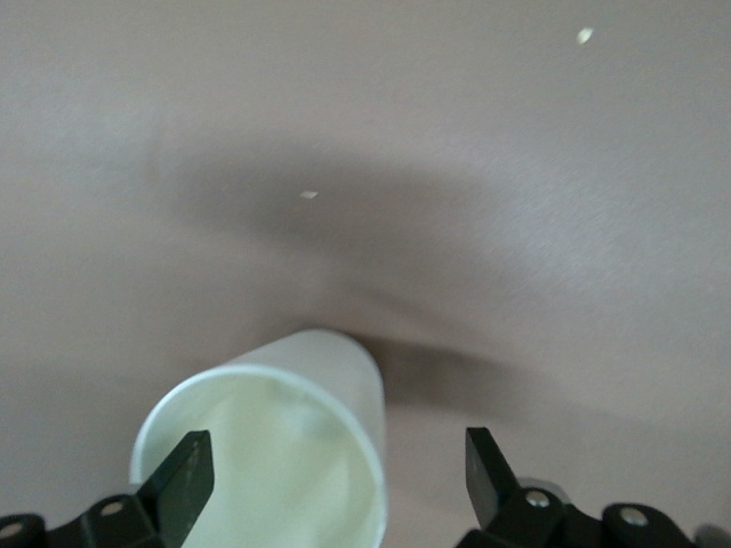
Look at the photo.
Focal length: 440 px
The estimated depth of the spot at pixel (x=189, y=346) from the camera is 8 inches.
The z-distance from the camera to the spot at pixel (x=330, y=270) is 8 inches.
The spot at pixel (x=49, y=167) has a depth from the camera of 8 inches.
Taking depth into account, the spot at pixel (x=49, y=167) and the spot at pixel (x=632, y=268) are 10 inches apart.
From the spot at pixel (x=189, y=346) to the spot at pixel (x=330, y=270) it is 3 inches.
Looking through the camera, the spot at pixel (x=562, y=271) is about 7 inches away.
From the spot at pixel (x=160, y=138) to the spot at pixel (x=195, y=106) it is 1 inch.
From where the picture was taken, the spot at pixel (x=160, y=138) is about 8 inches away.
